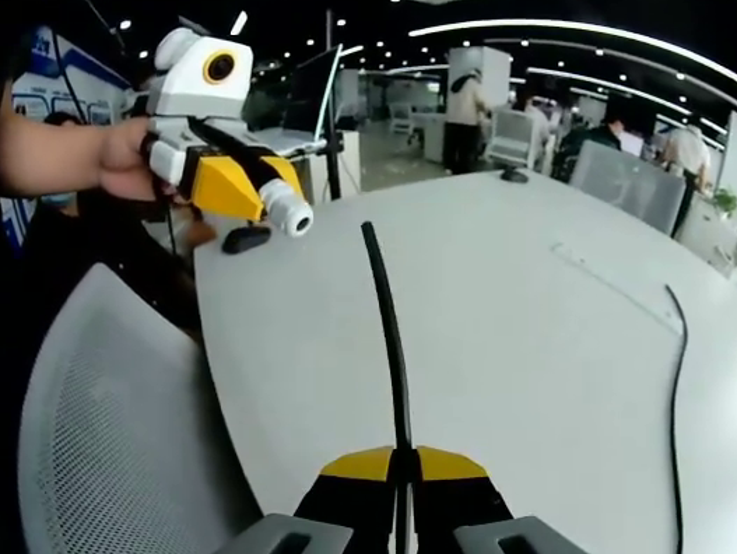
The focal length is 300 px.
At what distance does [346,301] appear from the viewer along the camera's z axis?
38.5 cm

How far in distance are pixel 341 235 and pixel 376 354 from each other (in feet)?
0.963

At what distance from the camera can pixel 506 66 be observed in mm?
3801

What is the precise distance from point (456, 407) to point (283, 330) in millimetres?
217

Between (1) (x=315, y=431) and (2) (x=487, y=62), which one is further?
(2) (x=487, y=62)

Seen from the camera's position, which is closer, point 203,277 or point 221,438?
point 221,438

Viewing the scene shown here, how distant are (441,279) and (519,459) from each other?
0.272m

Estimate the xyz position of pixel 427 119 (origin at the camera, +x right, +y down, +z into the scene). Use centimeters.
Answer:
(80.4, -232.3, 383.8)

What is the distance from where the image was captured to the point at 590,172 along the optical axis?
32.77 inches

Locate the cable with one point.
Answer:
[388, 336]

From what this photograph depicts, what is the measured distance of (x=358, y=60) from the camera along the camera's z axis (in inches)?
178.38

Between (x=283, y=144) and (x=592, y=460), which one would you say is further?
(x=283, y=144)

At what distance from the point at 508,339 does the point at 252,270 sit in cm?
39.6

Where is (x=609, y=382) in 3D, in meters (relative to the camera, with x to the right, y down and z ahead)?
(0.270, 0.114, 0.236)

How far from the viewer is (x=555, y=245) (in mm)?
500

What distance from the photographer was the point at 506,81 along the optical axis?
3.912 metres

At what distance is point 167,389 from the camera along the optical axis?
0.252 metres

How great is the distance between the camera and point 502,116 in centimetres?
239.5
